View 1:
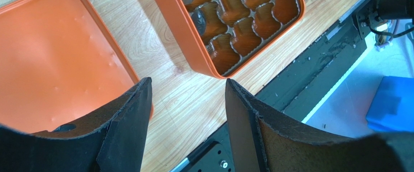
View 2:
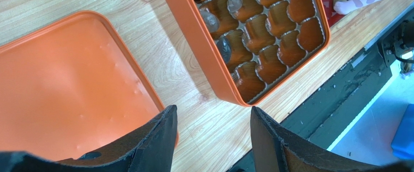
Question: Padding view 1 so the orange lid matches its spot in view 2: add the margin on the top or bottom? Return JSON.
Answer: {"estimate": "top"}

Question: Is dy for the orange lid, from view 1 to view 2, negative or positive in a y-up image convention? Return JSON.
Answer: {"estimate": "negative"}

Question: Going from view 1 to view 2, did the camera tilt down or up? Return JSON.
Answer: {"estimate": "up"}

